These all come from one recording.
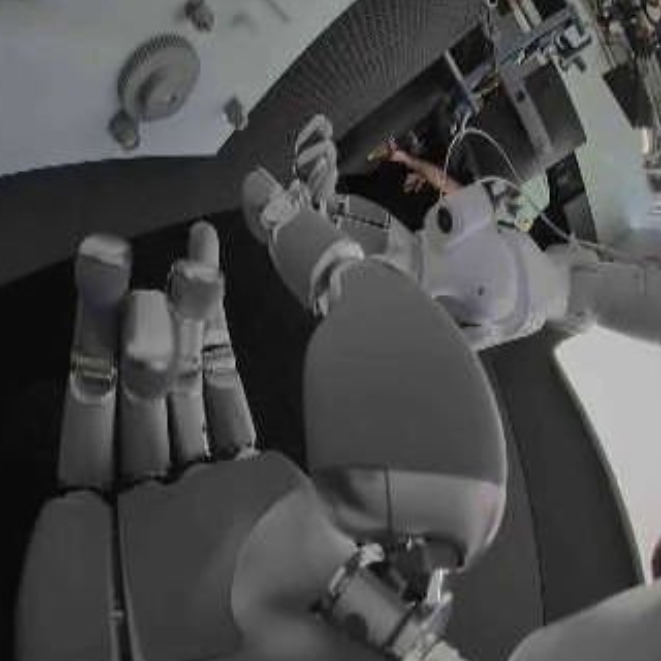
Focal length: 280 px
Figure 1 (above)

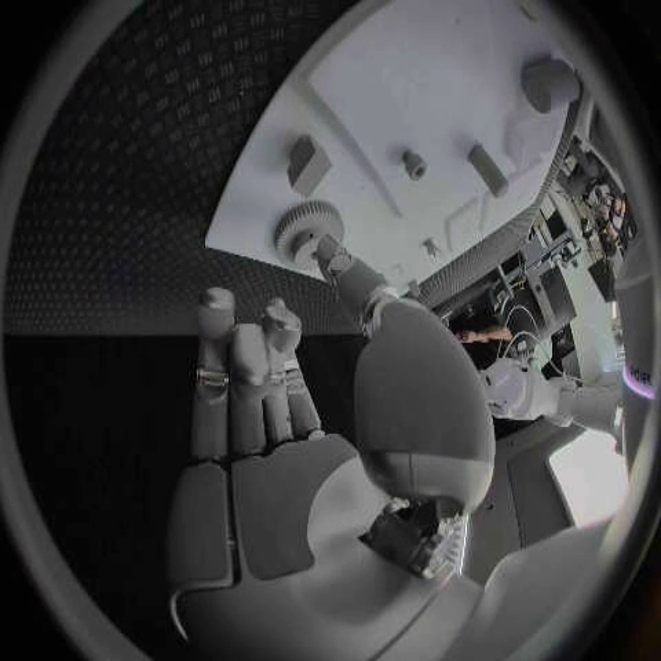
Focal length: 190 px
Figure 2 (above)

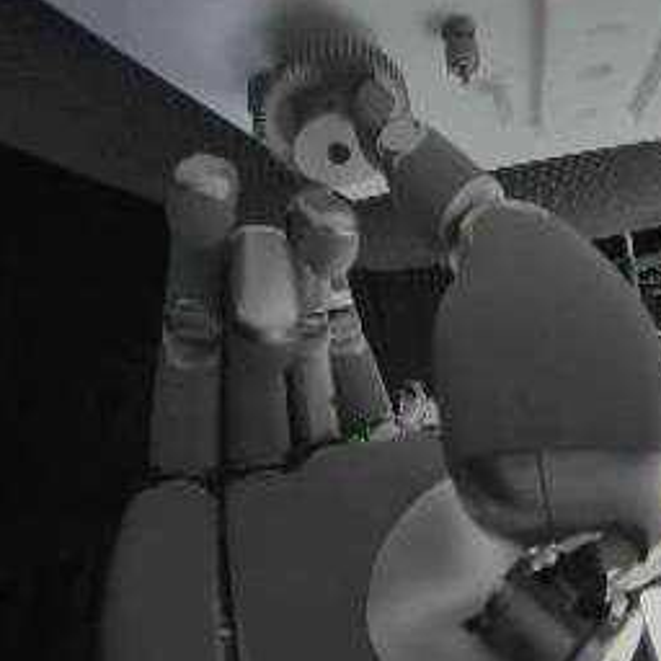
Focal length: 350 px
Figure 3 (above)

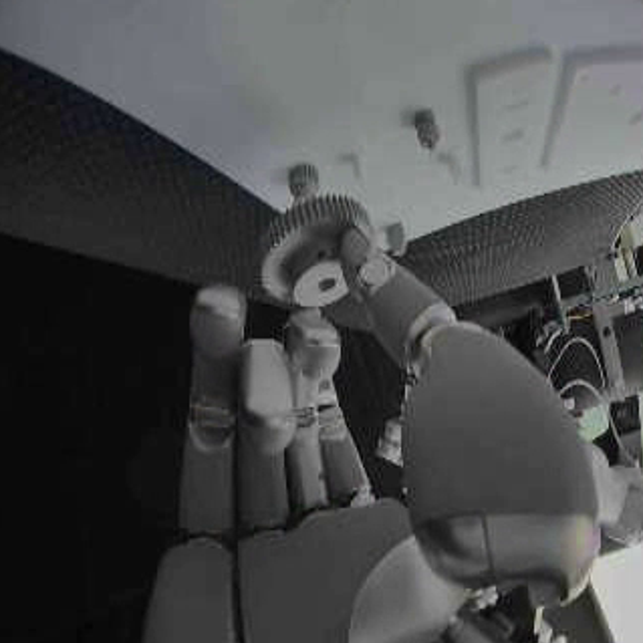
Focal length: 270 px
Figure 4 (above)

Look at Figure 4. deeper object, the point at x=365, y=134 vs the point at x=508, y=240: the point at x=508, y=240
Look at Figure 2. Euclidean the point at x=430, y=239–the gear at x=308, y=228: 7.5 in
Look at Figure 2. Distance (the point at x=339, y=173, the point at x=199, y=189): 3.7 in
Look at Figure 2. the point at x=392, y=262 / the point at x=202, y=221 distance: 9.4 in
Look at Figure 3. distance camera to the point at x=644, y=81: 4.1 in
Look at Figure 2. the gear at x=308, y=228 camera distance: 5.3 in
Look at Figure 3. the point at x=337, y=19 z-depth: 4.2 in
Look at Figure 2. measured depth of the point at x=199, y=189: 3.5 in
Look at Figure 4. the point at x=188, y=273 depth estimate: 11.8 in
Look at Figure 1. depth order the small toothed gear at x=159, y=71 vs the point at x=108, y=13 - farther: the small toothed gear at x=159, y=71
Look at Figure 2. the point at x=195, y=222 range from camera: 4.1 in
